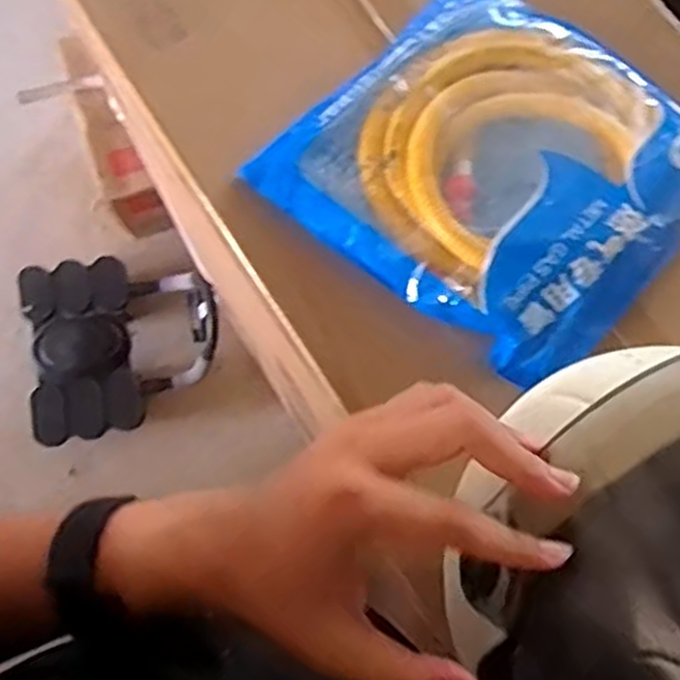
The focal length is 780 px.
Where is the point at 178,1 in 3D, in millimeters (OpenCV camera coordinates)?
(-133, -279, 651)

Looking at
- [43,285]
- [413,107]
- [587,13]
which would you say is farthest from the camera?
[43,285]

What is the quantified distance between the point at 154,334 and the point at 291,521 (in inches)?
53.51

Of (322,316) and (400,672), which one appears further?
(322,316)

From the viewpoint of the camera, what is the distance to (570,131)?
0.593m

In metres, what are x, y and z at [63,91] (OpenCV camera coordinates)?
(-0.572, -0.514, 1.638)

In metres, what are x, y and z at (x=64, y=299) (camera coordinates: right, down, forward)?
(-0.548, -0.080, 1.572)

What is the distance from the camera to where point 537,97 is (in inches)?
23.68

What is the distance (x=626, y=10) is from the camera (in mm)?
662

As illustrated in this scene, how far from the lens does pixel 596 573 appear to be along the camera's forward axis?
0.312 meters

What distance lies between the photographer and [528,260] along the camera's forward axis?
0.547m

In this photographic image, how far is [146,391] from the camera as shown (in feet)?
4.987

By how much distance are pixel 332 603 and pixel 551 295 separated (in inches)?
12.26

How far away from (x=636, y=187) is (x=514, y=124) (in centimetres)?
10.3

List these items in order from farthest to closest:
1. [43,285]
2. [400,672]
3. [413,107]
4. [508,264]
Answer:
1. [43,285]
2. [413,107]
3. [508,264]
4. [400,672]

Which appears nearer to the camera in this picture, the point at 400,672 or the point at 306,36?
the point at 400,672

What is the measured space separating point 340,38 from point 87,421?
3.605 feet

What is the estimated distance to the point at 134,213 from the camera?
1606 millimetres

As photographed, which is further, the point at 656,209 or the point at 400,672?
the point at 656,209

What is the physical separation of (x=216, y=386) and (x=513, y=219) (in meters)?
1.182

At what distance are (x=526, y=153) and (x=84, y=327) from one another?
1205 millimetres

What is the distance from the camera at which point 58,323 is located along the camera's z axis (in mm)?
1578

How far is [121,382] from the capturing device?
1524mm
